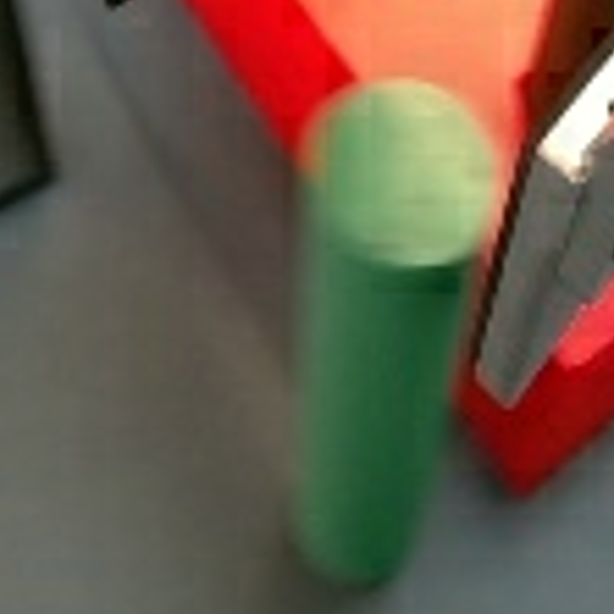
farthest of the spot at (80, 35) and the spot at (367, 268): spot at (80, 35)
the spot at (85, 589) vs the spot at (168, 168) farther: spot at (168, 168)
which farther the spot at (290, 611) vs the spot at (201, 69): spot at (201, 69)
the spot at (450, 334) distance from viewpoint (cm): 15
